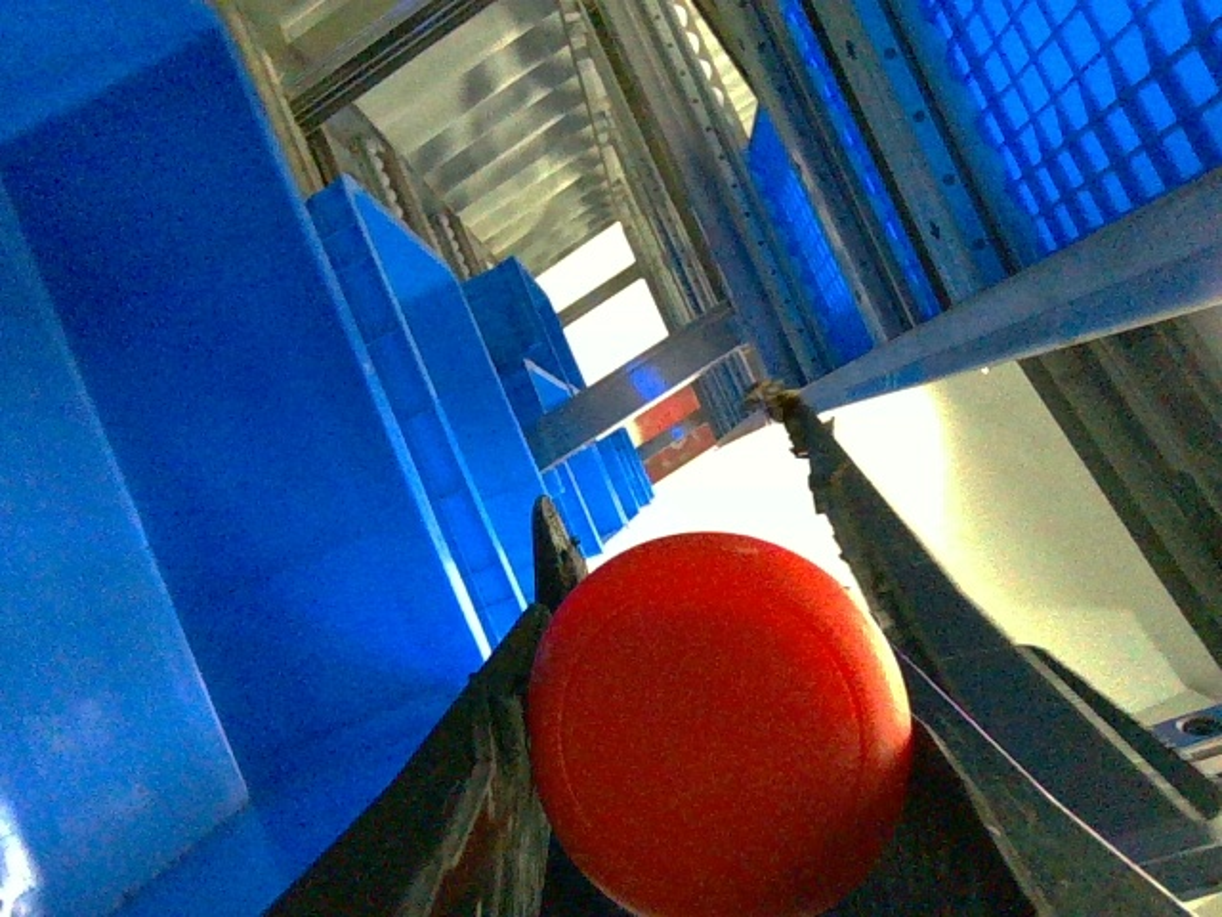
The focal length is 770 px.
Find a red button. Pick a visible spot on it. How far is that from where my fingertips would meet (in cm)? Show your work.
Where the fingertips would meet: at (678, 629), depth ≈ 10.2 cm
Red button: at (715, 717), depth ≈ 6.9 cm
Ahead = object depth - fingertip depth = 6.9 - 10.2 = -3.3 cm
Right of the fingertips ≈ 0.1 cm
Down from the fingertips ≈ 0.1 cm
Distance = √(ahead² + right² + down²) = √((-3.3)² + 0.1² + 0.1²) = 3.3 cm
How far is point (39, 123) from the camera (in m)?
0.475
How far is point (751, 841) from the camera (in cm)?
6.8
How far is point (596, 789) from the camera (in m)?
0.071
